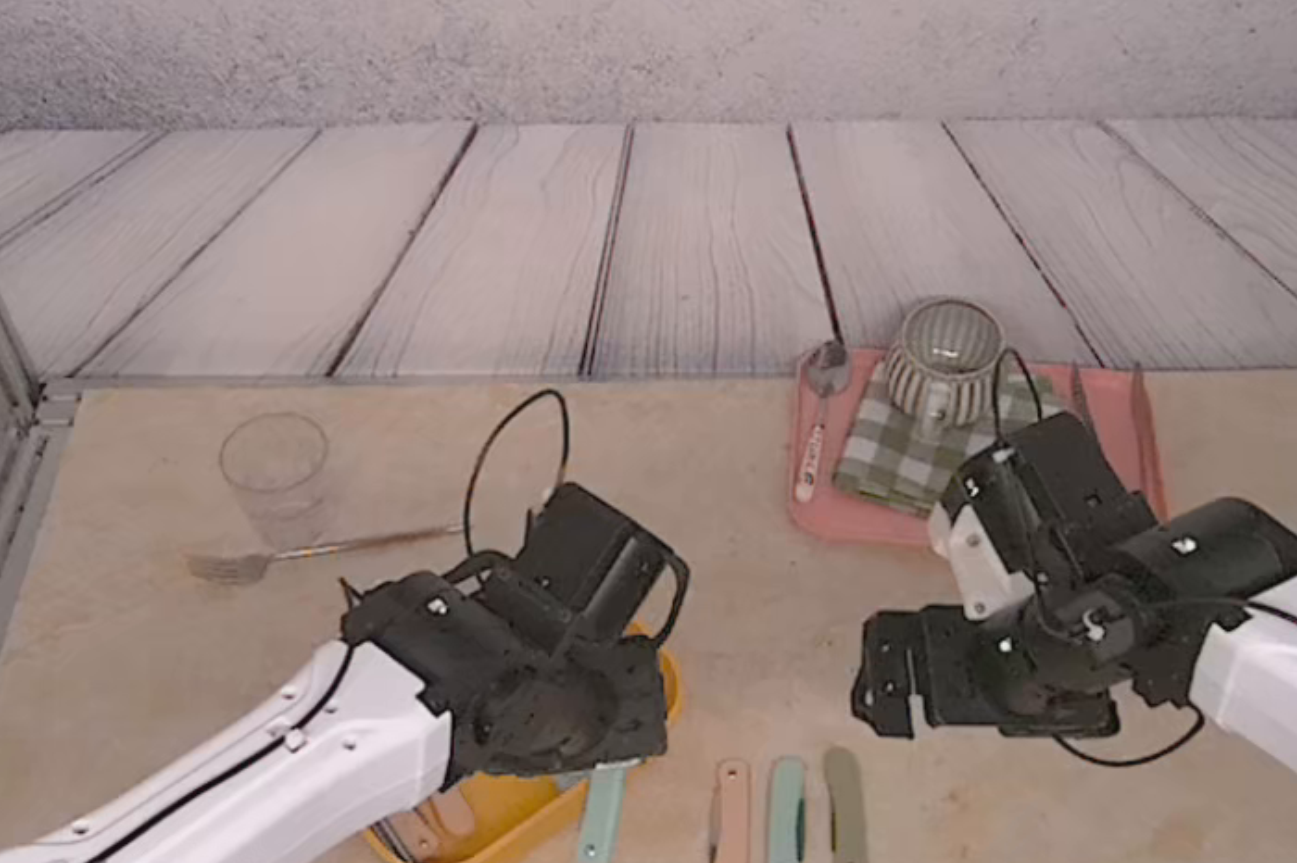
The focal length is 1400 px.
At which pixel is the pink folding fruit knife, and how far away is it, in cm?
(729, 839), 95.1 cm
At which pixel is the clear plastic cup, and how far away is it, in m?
(278, 460), 1.125 m
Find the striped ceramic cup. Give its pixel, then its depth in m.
(947, 356), 1.221 m
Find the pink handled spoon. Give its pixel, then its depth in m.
(827, 363), 1.231 m
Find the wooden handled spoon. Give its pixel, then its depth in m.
(239, 569), 1.099 m
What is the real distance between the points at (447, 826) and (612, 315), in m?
0.480
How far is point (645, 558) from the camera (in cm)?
65.9
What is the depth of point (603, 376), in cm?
127.6
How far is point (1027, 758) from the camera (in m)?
0.985
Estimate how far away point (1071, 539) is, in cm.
63.6
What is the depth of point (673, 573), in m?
0.667
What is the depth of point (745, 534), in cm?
113.3
